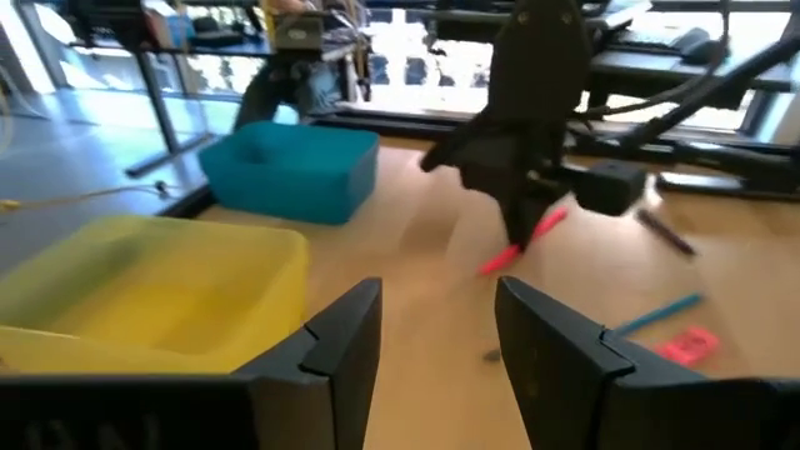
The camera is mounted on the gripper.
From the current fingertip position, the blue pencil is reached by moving 0.234m right, 0.121m down and 0.208m forward.
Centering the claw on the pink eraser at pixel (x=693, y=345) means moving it 0.205m right and 0.128m down.
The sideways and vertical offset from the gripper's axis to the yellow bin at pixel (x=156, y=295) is 0.228m left and 0.119m down.
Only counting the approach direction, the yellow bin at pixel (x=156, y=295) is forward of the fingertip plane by 0.215m.
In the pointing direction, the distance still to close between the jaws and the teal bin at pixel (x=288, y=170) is 0.338m.
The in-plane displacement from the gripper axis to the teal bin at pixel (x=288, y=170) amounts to 0.137m left and 0.034m down.
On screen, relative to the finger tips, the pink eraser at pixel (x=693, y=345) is lower.
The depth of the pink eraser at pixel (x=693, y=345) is 0.299m.
